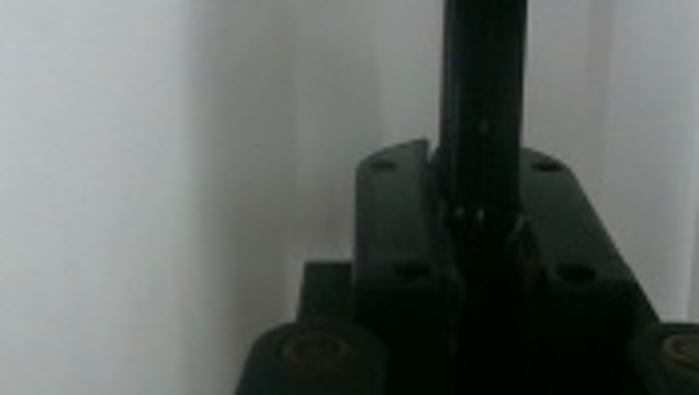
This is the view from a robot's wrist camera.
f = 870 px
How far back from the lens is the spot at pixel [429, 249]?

3.3 inches

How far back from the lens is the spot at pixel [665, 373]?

2.8 inches

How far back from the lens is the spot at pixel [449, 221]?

3.5 inches

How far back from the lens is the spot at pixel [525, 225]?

3.5 inches

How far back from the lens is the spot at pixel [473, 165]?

3.4 inches

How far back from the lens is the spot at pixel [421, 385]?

3.1 inches

